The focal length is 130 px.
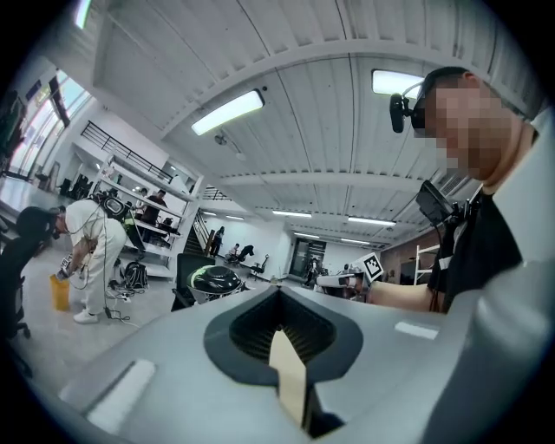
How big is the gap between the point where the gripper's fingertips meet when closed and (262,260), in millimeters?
5617

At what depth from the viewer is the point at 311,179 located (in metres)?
2.34

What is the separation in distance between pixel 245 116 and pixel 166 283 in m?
3.33

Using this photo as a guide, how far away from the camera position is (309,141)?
173.8 centimetres

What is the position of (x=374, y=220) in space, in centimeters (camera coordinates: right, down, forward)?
(230.1, 2.4, 272.1)

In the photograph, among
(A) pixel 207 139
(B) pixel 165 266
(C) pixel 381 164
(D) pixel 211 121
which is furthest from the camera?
(B) pixel 165 266

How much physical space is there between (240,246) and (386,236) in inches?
250.31

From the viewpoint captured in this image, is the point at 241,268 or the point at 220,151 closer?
the point at 220,151

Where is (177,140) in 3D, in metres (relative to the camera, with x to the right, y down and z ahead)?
(-2.152, -1.697, 2.160)

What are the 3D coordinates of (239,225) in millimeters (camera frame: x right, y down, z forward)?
(-1850, 260, 6275)

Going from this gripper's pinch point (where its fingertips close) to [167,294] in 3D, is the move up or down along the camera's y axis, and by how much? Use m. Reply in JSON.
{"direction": "down", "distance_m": 1.255}

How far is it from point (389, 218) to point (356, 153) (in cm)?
265.6

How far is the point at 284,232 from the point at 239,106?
16.422 feet

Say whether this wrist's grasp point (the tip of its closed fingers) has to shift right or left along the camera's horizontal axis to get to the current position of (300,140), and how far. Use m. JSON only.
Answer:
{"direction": "right", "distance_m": 0.329}

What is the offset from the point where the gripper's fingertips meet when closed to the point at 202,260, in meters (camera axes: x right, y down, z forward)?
(-0.803, 0.381, 1.139)

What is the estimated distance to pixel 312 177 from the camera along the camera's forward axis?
2.34 m

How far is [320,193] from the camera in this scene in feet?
9.95

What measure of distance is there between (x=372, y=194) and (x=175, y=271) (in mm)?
4492

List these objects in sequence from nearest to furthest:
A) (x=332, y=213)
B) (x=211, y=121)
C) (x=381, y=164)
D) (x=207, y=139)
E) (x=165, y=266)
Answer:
(x=211, y=121) → (x=381, y=164) → (x=207, y=139) → (x=165, y=266) → (x=332, y=213)

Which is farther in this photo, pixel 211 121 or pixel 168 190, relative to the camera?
pixel 168 190

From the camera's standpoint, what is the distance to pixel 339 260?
5551 mm

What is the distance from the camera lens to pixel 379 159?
1575 mm

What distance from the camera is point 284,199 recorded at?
12.796 ft

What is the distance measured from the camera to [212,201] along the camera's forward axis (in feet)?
20.42

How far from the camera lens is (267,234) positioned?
18.760 ft

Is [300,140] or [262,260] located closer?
[300,140]

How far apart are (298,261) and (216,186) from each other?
4695mm
